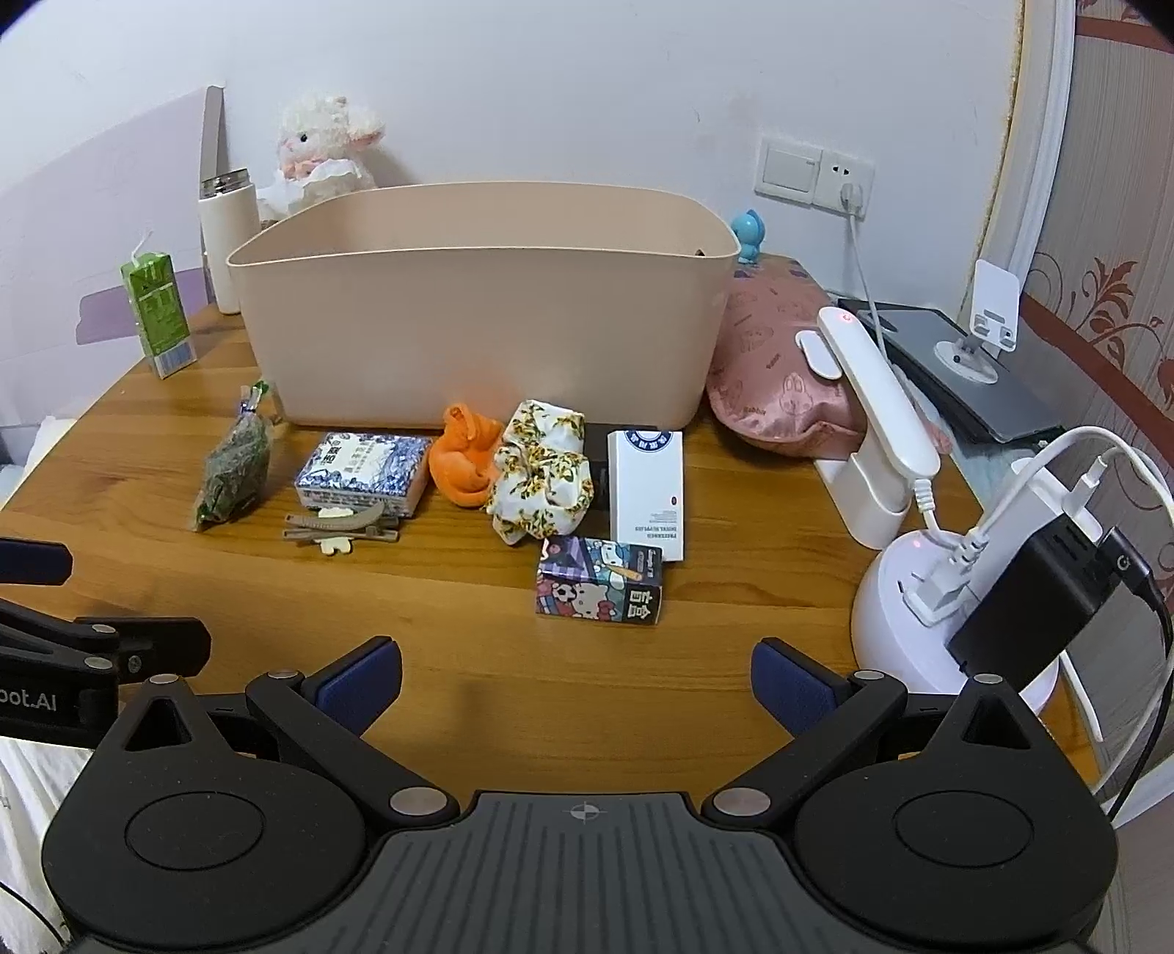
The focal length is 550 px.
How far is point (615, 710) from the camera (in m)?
0.201
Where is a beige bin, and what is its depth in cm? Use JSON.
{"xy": [478, 331], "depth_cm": 26.2}
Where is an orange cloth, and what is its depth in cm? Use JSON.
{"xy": [467, 467], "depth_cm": 26.8}
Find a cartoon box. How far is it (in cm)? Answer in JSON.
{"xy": [599, 580], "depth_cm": 21.7}
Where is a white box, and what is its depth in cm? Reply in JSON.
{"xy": [646, 492], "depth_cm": 24.5}
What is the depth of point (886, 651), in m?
0.194
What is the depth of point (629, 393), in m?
0.294
